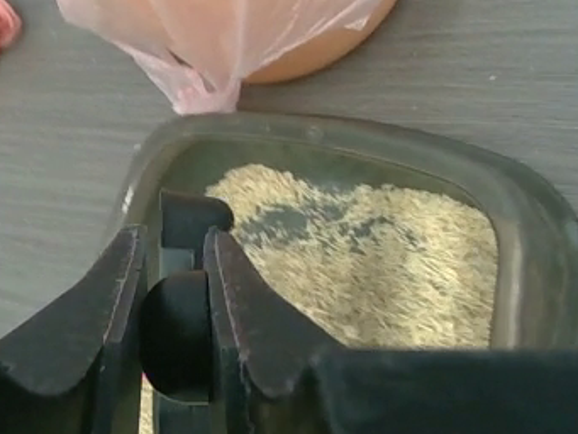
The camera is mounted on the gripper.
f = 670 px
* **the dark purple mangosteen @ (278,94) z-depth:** no dark purple mangosteen in view
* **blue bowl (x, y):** not in the image
